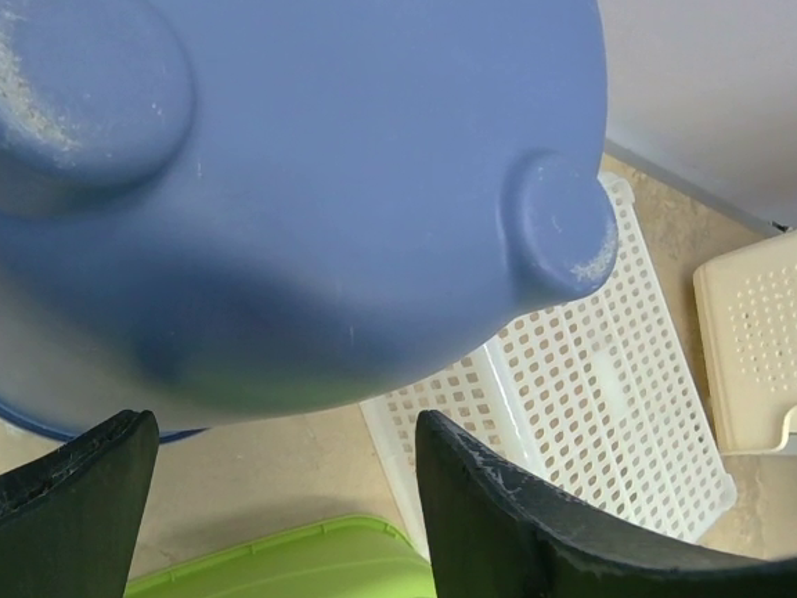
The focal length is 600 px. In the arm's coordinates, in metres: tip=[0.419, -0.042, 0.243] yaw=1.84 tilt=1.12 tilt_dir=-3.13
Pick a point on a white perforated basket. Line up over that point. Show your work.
White perforated basket: at (572, 393)
Going straight down, the gripper lands at: (284, 420)
Offset right in the image ≈ 0.267 m
Offset up in the image ≈ 0.031 m
Image right, in the arm's axes = (cos(yaw), sin(yaw)) = (cos(1.84), sin(1.84)) = (-0.266, 0.964)
Image up, in the arm's axes = (-sin(yaw), cos(yaw)) = (-0.964, -0.266)
Move = offset right · image right + offset up · image up = 0.267 · (-0.266, 0.964) + 0.031 · (-0.964, -0.266) = (-0.101, 0.249) m
Goal = tip + move = (0.419, -0.042) + (-0.101, 0.249) = (0.318, 0.207) m
Distance to move = √((-0.101)² + 0.249²) = 0.269 m
Lined up to begin with (within 0.02 m)? 0.269 ≥ 0.02, so no
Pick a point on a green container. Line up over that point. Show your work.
Green container: at (324, 587)
Going straight down, the gripper lands at: (284, 420)
Offset right in the image ≈ 0.104 m
Offset up in the image ≈ -0.078 m
Image right, in the arm's axes = (cos(yaw), sin(yaw)) = (cos(1.84), sin(1.84)) = (-0.266, 0.964)
Image up, in the arm's axes = (-sin(yaw), cos(yaw)) = (-0.964, -0.266)
Move = offset right · image right + offset up · image up = 0.104 · (-0.266, 0.964) + (-0.078) · (-0.964, -0.266) = (0.048, 0.121) m
Goal = tip + move = (0.419, -0.042) + (0.048, 0.121) = (0.467, 0.079) m
Distance to move = √(0.048² + 0.121²) = 0.130 m
Lined up to begin with (within 0.02 m)? 0.130 ≥ 0.02, so no
